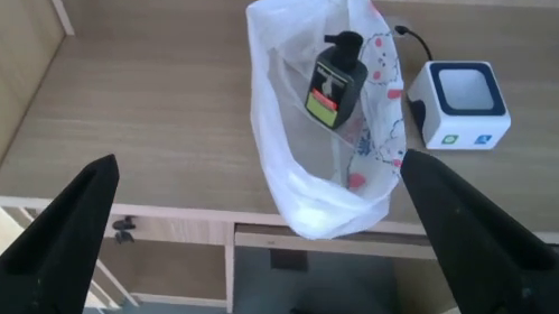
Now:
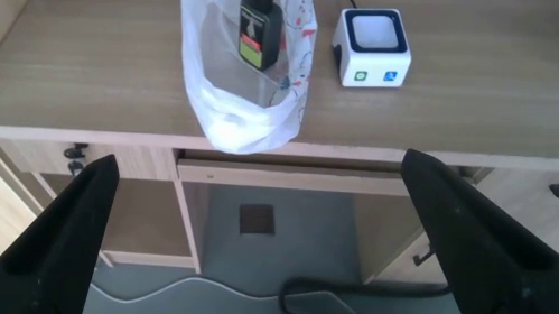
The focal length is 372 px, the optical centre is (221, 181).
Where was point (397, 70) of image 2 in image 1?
[492, 133]
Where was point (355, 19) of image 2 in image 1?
[442, 73]
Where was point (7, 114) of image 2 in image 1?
[50, 185]
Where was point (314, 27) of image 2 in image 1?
[401, 86]
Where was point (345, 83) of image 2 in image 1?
[430, 146]
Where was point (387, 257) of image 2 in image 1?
[438, 305]
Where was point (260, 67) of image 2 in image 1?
[332, 126]
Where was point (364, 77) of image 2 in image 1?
[453, 141]
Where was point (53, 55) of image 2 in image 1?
[95, 108]
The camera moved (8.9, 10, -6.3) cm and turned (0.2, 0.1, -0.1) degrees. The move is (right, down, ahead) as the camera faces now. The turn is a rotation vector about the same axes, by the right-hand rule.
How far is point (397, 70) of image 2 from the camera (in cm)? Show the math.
In image 1: (492, 133)
Lens distortion: small
Without the rotation = (492, 133) rotated by (-0.2, -0.1, 0.1) degrees = (491, 135)
Disparity in x = 491 - 397 = 94 px
Pixels from centre = 491 - 221 = 270 px
Depth = (focal length * move right - pixels from centre * move ahead) / disparity = (372 * 8.9 - 270 * (-6.3)) / 94 = (3310.8 - (-1701)) / 94 = 5011.8 / 94 = 53.3 cm
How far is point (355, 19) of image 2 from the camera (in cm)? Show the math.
In image 1: (442, 73)
Lens distortion: small
Without the rotation = (442, 73) rotated by (-0.2, -0.1, 0.1) degrees = (441, 75)
Disparity in x = 441 - 355 = 86 px
Pixels from centre = 441 - 221 = 220 px
Depth = (focal length * move right - pixels from centre * move ahead) / disparity = (372 * 8.9 - 220 * (-6.3)) / 86 = (3310.8 - (-1386)) / 86 = 4696.8 / 86 = 54.6 cm
